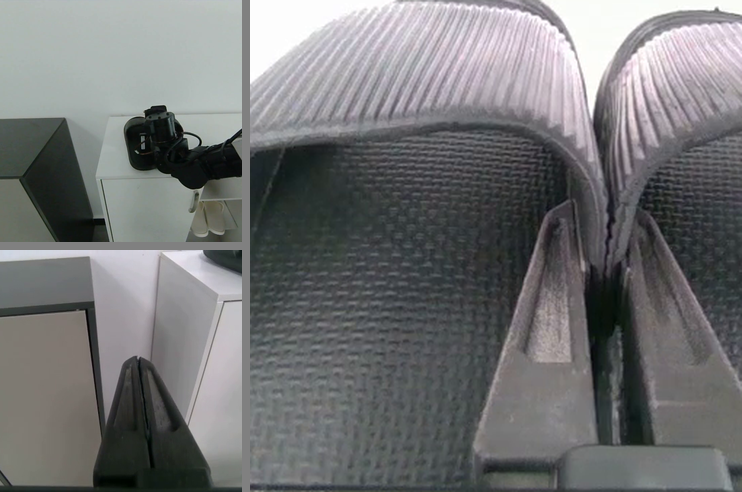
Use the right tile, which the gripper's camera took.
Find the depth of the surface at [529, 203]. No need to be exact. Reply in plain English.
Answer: I'd say 151 millimetres.
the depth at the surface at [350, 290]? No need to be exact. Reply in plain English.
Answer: 149 millimetres or so.
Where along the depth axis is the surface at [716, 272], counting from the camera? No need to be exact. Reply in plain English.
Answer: 139 millimetres from the camera.
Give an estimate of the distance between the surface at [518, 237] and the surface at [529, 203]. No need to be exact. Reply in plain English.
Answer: Approximately 12 millimetres.
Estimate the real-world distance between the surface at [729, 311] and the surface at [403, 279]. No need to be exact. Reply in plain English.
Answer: It's about 98 millimetres.
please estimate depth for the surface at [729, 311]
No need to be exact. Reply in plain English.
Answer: Around 133 millimetres.
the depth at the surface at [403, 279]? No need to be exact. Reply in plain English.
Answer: Depth: 148 millimetres.
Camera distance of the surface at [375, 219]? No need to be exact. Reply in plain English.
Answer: Roughly 158 millimetres.
